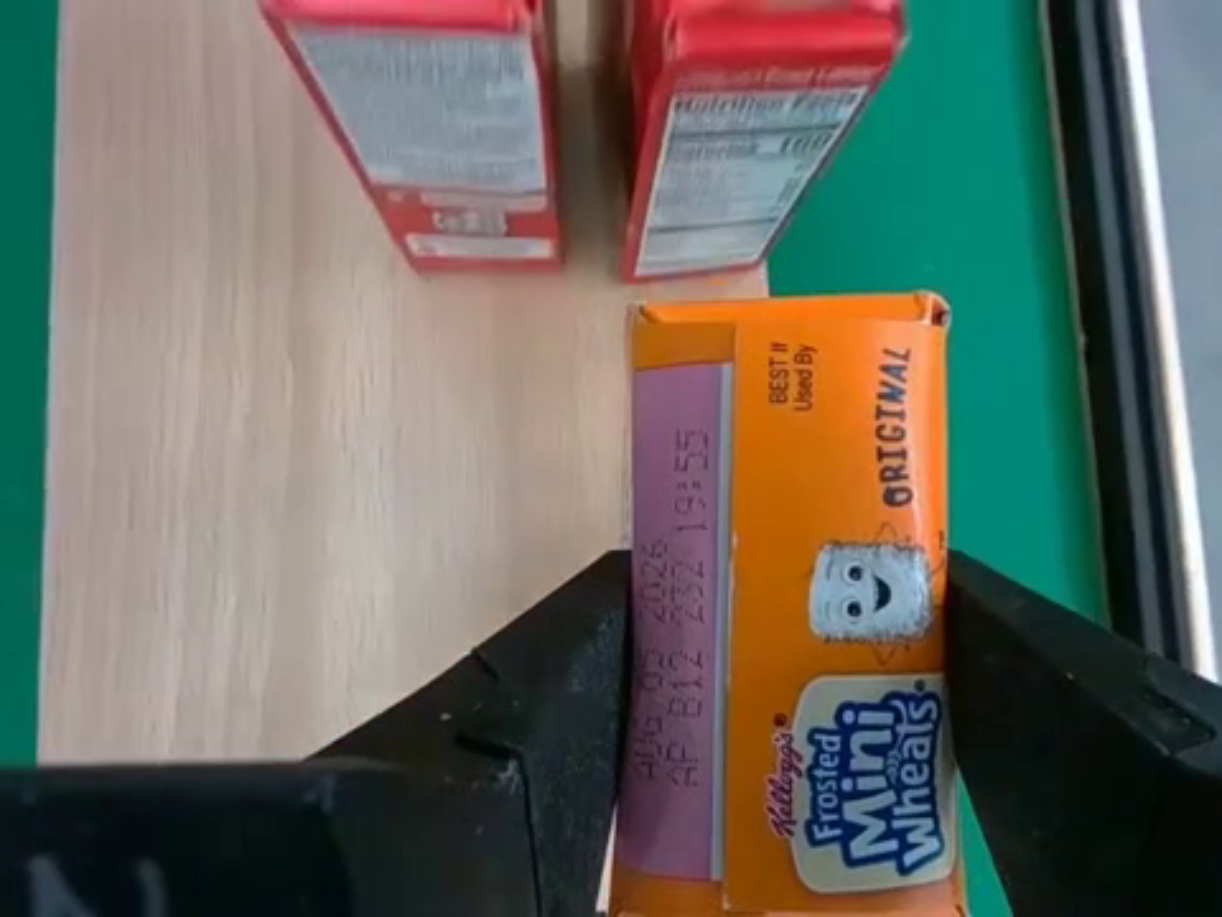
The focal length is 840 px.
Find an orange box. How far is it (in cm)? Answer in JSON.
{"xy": [787, 773], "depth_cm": 8.8}
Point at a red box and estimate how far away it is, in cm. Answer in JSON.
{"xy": [426, 72], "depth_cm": 13.4}
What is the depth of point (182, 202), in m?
0.226
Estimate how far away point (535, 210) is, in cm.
19.1
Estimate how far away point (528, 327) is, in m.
0.237
